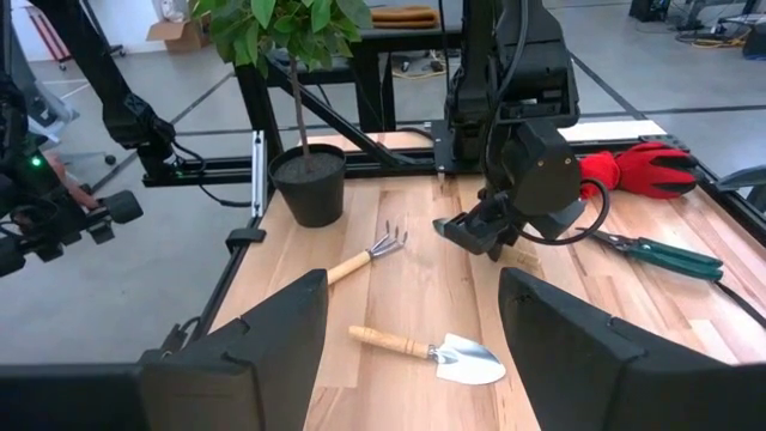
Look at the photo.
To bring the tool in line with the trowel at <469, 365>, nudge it right.
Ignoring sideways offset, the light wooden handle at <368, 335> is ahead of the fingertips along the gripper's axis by 264 millimetres.
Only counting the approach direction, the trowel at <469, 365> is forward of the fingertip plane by 232 millimetres.
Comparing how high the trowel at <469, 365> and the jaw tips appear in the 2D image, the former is lower.
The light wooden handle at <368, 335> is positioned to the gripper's left.
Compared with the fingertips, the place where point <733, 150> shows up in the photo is higher.
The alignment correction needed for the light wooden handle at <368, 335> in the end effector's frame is 23 millimetres left and 220 millimetres down.
